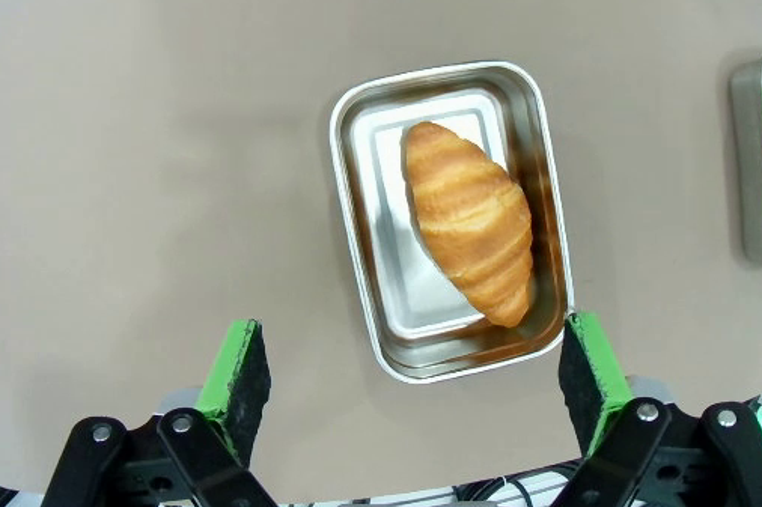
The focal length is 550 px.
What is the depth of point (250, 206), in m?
0.359
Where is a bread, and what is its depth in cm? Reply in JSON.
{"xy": [472, 209], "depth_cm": 32.0}
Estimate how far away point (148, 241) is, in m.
0.354
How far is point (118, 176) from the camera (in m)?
0.349
